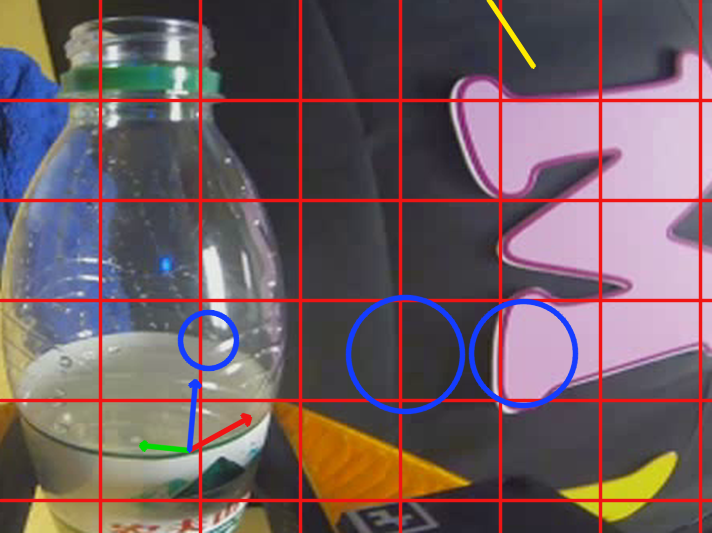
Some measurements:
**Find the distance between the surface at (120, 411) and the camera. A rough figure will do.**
9 centimetres

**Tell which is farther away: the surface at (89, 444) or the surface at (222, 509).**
the surface at (222, 509)

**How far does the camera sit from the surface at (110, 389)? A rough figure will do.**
9 centimetres

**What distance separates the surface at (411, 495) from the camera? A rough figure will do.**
10 centimetres

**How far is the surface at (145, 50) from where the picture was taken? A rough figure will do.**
9 centimetres

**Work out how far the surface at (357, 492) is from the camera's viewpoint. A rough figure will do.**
10 centimetres

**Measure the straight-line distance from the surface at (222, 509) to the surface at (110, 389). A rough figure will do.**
5 centimetres

